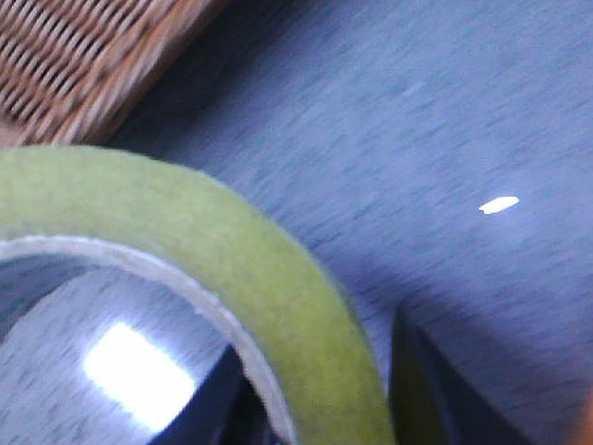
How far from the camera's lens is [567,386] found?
0.764ft

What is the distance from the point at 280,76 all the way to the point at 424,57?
0.07 m

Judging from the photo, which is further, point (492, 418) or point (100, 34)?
point (100, 34)

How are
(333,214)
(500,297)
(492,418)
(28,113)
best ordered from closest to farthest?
(492,418), (500,297), (333,214), (28,113)

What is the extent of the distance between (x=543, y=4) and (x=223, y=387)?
0.26m

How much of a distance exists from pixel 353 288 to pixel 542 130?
103mm

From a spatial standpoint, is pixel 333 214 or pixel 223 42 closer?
pixel 333 214

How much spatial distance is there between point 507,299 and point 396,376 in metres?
0.15

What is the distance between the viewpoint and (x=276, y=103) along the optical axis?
0.29 meters

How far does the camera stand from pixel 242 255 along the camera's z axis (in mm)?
99

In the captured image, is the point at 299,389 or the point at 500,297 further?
the point at 500,297

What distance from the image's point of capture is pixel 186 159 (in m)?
0.28

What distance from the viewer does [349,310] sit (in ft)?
0.34

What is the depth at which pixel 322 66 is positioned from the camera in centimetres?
29.1

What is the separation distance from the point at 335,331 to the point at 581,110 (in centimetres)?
21.1

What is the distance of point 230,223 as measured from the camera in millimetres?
101

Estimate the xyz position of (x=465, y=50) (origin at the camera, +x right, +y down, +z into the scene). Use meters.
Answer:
(0.075, -0.076, 0.283)

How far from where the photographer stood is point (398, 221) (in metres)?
0.26

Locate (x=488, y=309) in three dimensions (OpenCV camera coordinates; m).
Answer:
(0.073, 0.033, 0.246)

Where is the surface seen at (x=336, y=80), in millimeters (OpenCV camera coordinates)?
(18, -64, 287)

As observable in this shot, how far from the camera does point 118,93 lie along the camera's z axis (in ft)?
0.73

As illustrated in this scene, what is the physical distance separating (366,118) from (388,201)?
1.56 inches

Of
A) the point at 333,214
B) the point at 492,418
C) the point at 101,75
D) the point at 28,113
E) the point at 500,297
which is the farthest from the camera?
the point at 28,113
